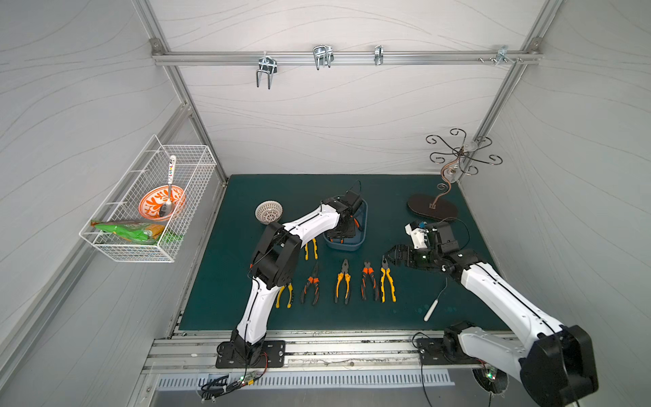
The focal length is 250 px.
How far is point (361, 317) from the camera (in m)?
0.853
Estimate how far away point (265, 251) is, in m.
0.568
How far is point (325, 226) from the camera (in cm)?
67.3
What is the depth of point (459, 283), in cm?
59.0
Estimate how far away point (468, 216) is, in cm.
110.1
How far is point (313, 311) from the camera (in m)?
0.835
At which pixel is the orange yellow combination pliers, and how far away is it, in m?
(344, 272), 0.908 m
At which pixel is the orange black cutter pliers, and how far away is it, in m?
(368, 270), 0.913 m
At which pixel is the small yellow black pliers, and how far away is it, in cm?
(385, 270), 91.4 cm
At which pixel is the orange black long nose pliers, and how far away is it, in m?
(311, 280), 0.889 m
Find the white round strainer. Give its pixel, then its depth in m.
(269, 212), 1.082 m
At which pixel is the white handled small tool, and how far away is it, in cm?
(435, 302), 84.0 cm
